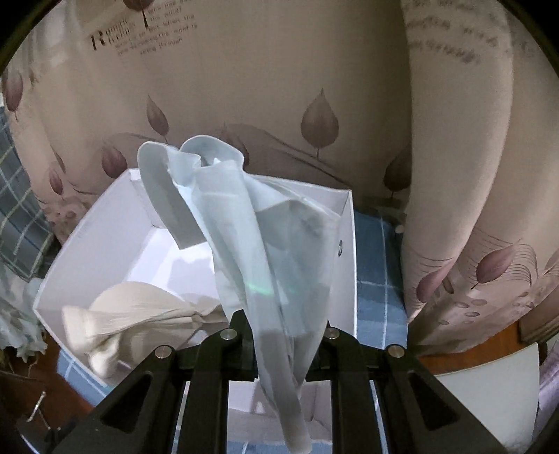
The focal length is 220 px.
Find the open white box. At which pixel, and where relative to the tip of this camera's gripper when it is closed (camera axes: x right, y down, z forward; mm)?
(105, 224), offset (-221, -53, 79)

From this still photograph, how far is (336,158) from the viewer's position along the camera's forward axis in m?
0.302

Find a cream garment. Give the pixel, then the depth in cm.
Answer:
(140, 314), 13.1 cm

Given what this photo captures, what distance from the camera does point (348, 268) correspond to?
0.160 m

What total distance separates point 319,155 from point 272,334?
292 millimetres

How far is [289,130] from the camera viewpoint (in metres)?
0.281

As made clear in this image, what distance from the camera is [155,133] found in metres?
0.336

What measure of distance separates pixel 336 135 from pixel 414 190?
14.1 centimetres

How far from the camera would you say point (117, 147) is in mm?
334

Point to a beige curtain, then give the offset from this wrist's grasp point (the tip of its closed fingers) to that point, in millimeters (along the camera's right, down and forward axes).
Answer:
(245, 70), offset (-44, -251, 85)

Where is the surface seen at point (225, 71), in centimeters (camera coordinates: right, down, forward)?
(-7.0, -22.1, 21.8)

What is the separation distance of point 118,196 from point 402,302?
40.4cm

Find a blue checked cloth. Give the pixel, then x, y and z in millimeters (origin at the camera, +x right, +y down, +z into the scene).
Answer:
[377,251], at (149, 23, 299)

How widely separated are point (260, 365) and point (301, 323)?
0.022 m

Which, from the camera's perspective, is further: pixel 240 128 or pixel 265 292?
pixel 240 128

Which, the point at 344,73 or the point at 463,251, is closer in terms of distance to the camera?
the point at 344,73

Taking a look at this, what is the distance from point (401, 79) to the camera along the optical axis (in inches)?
6.72

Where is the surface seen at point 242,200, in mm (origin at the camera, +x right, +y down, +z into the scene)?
(-13, -13, 74)

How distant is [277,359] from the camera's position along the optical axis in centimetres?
6.8

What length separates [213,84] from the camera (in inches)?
9.42

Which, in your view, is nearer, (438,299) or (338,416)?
(338,416)
